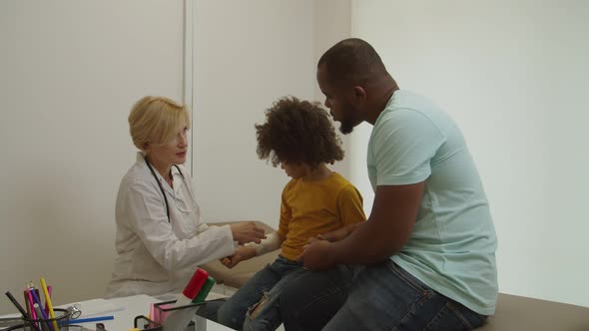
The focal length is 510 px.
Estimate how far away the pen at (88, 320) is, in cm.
126.7
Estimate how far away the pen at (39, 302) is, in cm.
103.8
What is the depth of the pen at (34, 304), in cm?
102.8
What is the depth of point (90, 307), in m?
1.409
